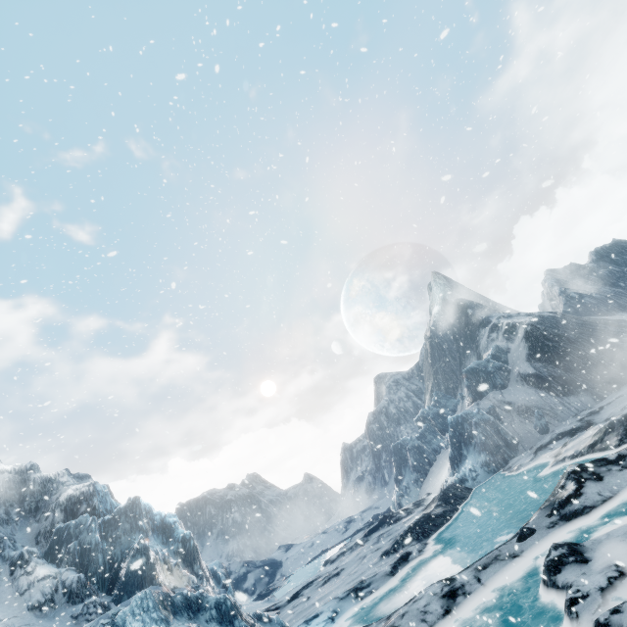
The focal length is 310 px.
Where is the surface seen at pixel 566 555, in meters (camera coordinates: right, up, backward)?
(6.40, -6.12, -7.92)

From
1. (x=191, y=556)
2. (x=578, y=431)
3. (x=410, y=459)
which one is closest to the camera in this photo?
(x=578, y=431)

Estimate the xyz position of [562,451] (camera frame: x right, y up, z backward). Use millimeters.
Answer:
(15558, -8589, -19562)

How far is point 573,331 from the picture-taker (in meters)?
34.8

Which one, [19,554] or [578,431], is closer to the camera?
[578,431]

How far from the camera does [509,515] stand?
15625mm

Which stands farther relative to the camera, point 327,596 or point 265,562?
point 265,562

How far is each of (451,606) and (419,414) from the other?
45.8m

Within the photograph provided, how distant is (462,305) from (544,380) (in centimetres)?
2719

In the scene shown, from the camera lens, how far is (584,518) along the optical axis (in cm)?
1002

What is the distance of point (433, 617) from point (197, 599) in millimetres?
14495

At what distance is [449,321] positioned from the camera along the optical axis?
61594 mm

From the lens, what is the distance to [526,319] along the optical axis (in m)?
42.4

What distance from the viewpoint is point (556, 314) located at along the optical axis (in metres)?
38.7

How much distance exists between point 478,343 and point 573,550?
46.2 m

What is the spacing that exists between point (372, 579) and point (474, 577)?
902cm

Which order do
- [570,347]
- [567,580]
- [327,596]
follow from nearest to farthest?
[567,580], [327,596], [570,347]

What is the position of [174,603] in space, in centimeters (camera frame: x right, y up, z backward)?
(-739, -1549, -1672)

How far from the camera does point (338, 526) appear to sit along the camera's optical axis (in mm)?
59812

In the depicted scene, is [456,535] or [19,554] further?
[19,554]

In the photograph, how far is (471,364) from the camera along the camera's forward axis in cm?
4141

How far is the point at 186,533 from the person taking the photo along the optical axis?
32.7m

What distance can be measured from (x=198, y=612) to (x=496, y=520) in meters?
16.4
